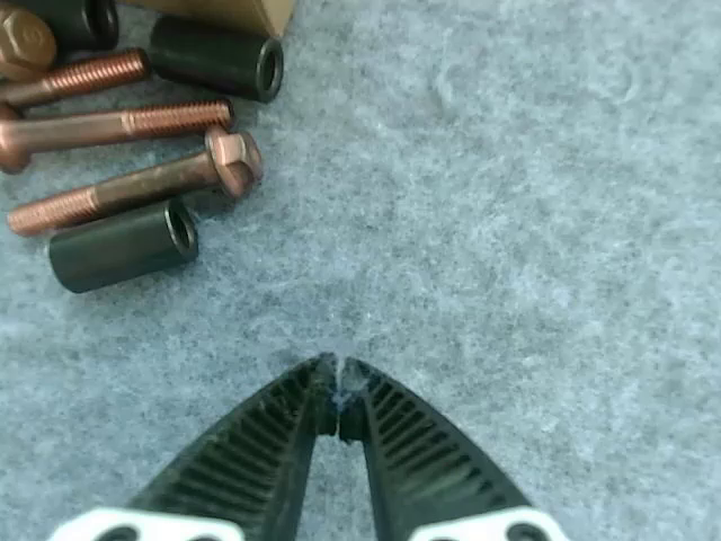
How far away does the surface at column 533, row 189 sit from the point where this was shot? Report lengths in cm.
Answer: 14.1 centimetres
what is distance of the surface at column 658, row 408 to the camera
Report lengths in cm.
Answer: 13.0 centimetres
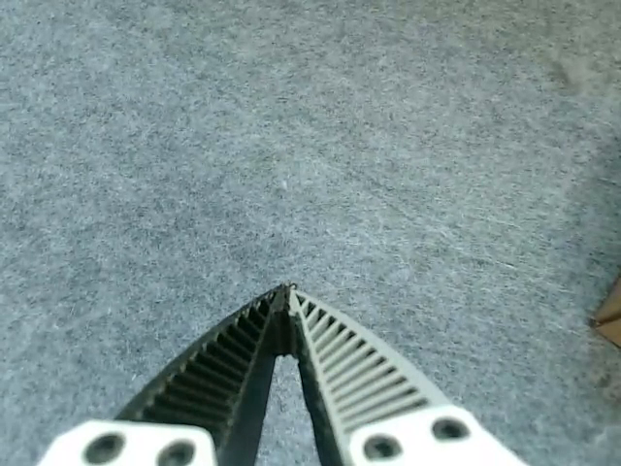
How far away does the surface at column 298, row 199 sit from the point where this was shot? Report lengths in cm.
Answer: 23.1 centimetres
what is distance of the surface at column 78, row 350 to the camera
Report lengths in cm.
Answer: 19.6 centimetres
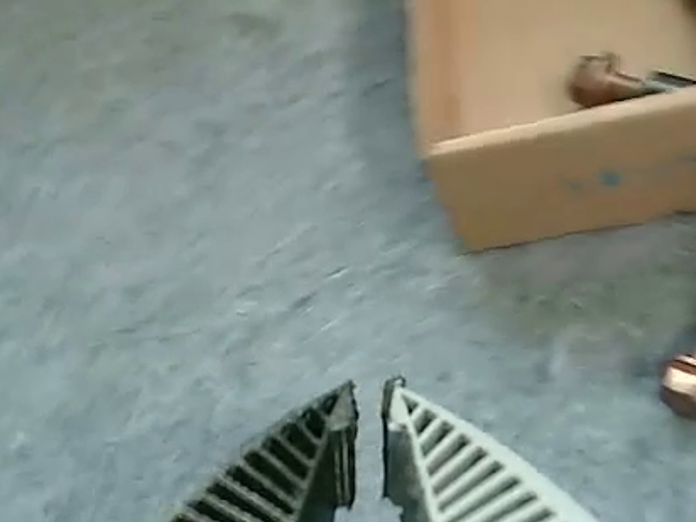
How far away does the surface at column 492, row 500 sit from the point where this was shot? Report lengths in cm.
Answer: 9.7 centimetres
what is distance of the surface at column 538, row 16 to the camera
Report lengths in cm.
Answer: 27.4 centimetres
